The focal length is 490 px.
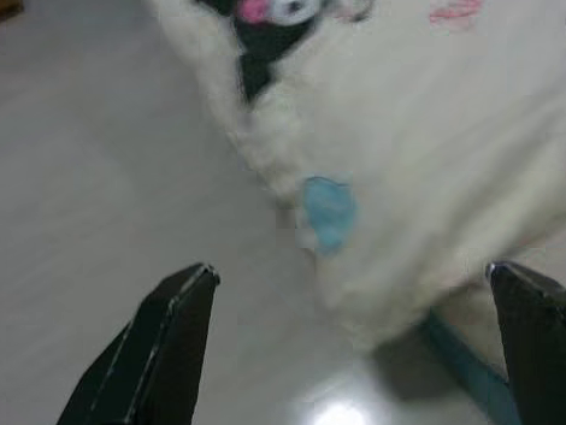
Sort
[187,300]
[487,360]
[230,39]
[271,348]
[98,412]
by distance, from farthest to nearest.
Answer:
[271,348] → [230,39] → [487,360] → [187,300] → [98,412]

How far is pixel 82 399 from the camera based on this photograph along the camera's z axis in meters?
0.07

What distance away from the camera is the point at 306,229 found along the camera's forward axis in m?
0.55

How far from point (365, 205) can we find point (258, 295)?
445 millimetres

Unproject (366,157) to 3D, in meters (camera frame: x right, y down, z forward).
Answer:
(0.077, -0.050, 0.453)

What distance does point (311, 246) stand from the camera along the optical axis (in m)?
0.55

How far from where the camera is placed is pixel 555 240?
38.9 centimetres

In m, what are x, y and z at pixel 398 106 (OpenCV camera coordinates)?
(0.104, -0.094, 0.442)

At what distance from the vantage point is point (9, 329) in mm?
908

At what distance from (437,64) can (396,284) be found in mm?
204

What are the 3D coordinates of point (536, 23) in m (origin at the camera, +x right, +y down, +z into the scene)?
(0.227, -0.169, 0.432)

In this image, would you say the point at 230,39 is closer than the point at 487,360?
No

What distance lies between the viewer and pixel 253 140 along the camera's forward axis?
612 mm

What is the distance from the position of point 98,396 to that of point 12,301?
0.99m

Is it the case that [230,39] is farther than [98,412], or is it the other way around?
[230,39]

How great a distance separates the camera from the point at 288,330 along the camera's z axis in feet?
2.73

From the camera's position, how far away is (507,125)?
398 millimetres

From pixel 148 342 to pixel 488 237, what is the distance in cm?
36.5

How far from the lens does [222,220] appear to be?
0.93 meters

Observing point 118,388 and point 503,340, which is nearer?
point 118,388

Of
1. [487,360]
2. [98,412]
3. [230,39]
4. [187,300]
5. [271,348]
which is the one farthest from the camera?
[271,348]

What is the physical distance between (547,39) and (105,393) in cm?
46.9

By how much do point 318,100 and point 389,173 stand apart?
122 mm
